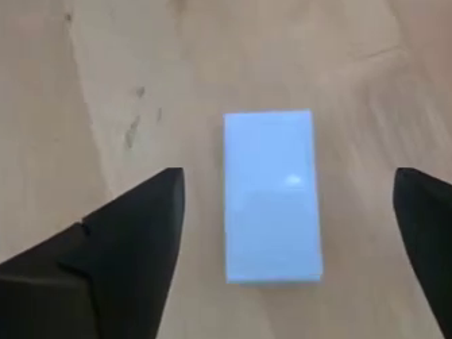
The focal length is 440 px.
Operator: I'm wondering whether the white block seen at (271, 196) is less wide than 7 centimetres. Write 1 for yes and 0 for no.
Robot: 1
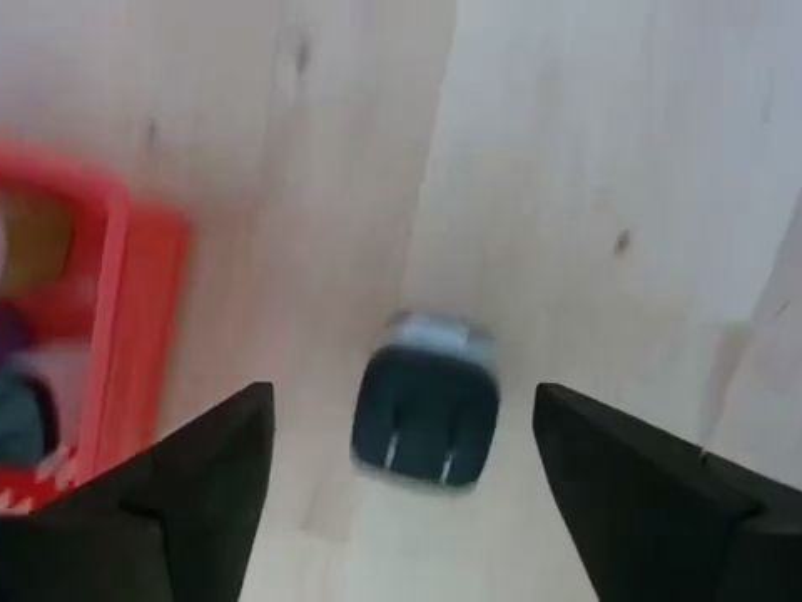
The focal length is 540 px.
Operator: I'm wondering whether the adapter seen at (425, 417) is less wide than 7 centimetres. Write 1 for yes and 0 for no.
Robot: 1
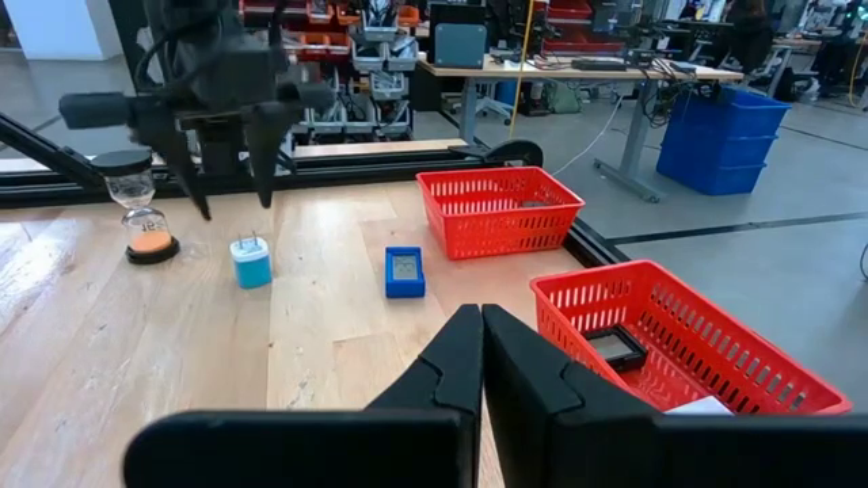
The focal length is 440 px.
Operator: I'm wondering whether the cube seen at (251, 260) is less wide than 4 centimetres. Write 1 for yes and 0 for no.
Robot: 1
